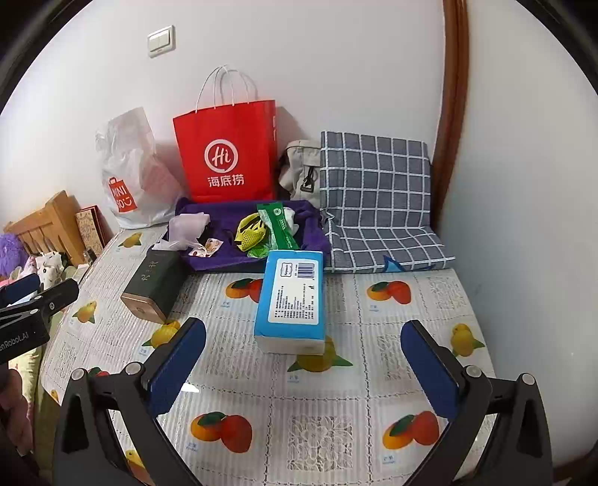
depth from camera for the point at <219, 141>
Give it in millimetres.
Around 455 mm.
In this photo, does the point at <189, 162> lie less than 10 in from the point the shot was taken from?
No.
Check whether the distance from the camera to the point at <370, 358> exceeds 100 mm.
Yes.
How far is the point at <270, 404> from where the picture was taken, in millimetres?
The point at <270, 404> sits about 247 mm away.
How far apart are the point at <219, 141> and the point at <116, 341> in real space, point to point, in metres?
Looks like 0.47 m.
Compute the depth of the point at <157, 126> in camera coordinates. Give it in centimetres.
Maybe 50 cm.
